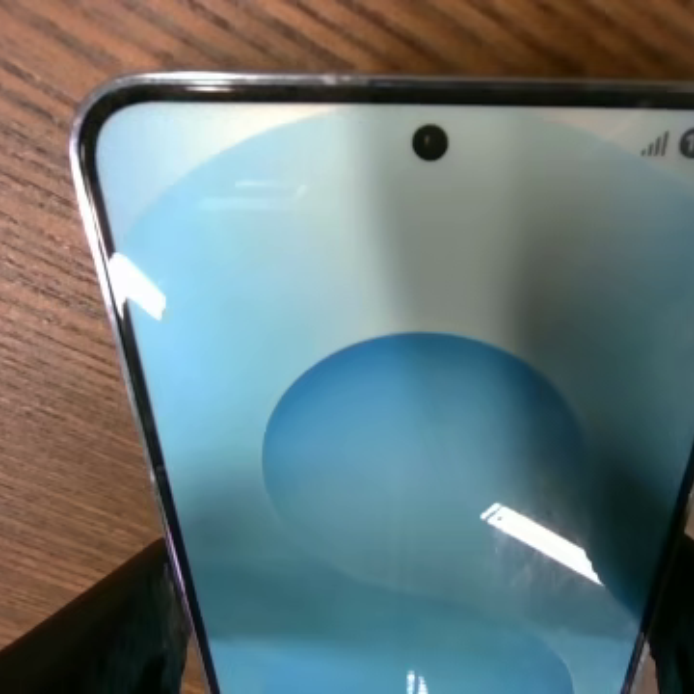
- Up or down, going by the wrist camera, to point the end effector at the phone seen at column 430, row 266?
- up
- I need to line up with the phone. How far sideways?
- right 2 mm
